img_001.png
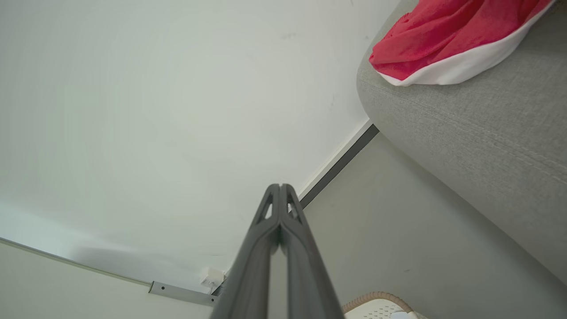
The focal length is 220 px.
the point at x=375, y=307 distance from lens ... 37.7 centimeters
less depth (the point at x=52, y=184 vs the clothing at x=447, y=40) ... The clothing at x=447, y=40
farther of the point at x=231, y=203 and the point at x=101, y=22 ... The point at x=231, y=203
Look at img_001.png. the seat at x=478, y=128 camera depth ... 18.6 centimeters
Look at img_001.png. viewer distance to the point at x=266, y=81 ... 61.6 centimeters
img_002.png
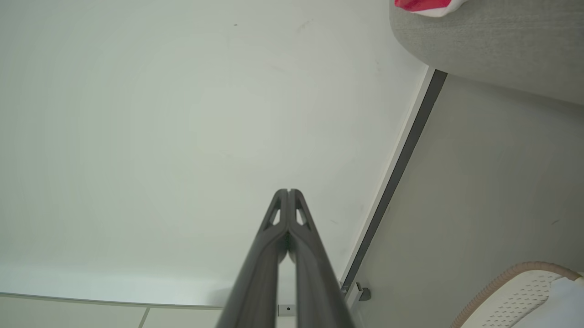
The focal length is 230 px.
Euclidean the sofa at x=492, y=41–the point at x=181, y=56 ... 60.9 centimeters
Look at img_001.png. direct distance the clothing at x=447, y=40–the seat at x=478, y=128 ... 8.6 centimeters
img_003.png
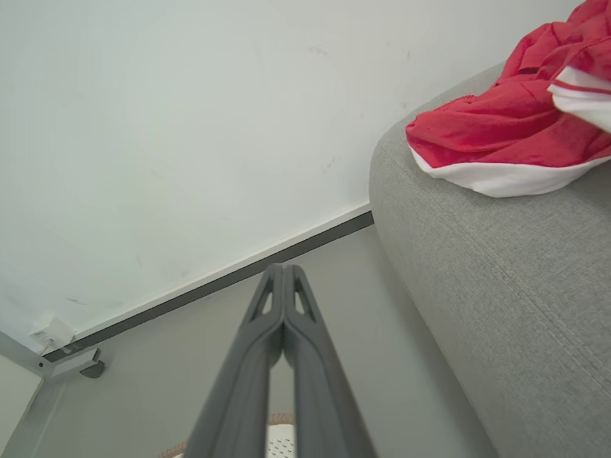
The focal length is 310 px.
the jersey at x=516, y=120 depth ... 23.8 centimeters
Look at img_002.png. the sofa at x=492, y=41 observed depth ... 19.0 centimeters
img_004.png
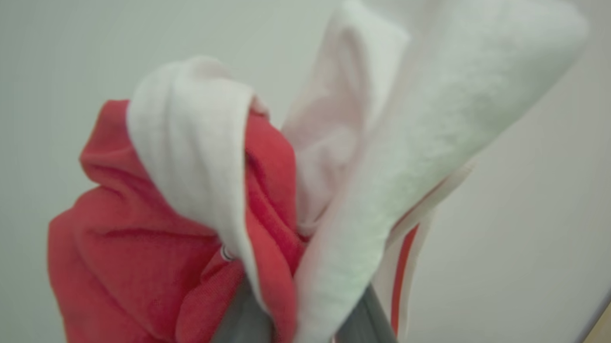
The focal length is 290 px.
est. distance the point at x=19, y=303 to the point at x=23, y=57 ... 43.3 centimeters
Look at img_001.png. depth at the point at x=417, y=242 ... 48.3 centimeters
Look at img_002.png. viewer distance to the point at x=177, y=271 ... 97.8 centimeters
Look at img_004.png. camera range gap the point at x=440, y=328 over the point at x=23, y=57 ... 14.1 centimeters
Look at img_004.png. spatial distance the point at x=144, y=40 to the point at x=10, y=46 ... 20.0 centimeters
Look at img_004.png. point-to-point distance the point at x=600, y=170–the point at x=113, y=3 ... 88.5 centimeters
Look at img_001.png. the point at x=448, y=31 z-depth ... 18.6 centimeters
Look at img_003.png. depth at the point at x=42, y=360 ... 77.0 centimeters
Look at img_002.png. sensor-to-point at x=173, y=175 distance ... 72.8 centimeters
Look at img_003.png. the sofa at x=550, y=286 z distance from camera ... 19.9 centimeters
